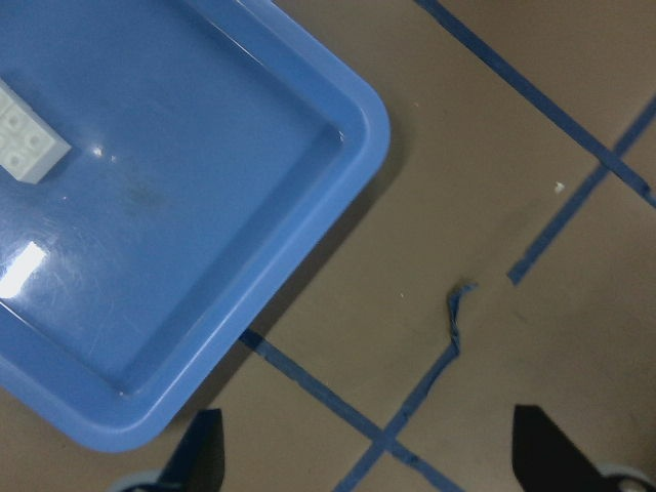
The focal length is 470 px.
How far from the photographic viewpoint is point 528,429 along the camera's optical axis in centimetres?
13.4

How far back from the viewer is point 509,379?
1.051 feet

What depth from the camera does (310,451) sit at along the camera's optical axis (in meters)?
0.315

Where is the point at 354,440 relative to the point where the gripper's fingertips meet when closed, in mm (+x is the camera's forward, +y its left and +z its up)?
(157, -2, -72)

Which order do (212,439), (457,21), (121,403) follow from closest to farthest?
(212,439) < (121,403) < (457,21)

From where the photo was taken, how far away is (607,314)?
32.2 cm

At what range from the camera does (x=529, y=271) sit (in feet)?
1.042

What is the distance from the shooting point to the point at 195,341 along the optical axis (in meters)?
0.286

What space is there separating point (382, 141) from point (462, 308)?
0.409 feet

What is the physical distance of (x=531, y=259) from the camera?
1.040ft

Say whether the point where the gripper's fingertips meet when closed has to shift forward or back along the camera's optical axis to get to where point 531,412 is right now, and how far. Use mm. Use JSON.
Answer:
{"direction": "back", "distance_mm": 23}

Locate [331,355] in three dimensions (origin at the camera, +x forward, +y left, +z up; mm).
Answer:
(313, 2, -74)

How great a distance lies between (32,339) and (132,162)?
127mm

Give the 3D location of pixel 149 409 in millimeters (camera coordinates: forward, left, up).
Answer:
(270, 106, -95)

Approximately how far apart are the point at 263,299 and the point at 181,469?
6.31 inches

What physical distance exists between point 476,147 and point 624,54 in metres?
0.120

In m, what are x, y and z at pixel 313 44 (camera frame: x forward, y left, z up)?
(0.270, 0.012, 0.113)

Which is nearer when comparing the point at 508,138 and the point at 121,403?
the point at 121,403

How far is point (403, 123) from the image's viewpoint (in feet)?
1.016

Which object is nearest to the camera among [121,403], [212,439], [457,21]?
[212,439]

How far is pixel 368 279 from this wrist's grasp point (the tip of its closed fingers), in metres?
0.158

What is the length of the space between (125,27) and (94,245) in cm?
14.0

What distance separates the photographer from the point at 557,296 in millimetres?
320

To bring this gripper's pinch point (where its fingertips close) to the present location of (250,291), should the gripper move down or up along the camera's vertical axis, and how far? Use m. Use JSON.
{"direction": "up", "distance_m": 0.032}

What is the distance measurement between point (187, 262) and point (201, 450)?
199 millimetres

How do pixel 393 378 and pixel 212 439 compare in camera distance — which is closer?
pixel 212 439

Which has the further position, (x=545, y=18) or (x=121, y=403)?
(x=545, y=18)
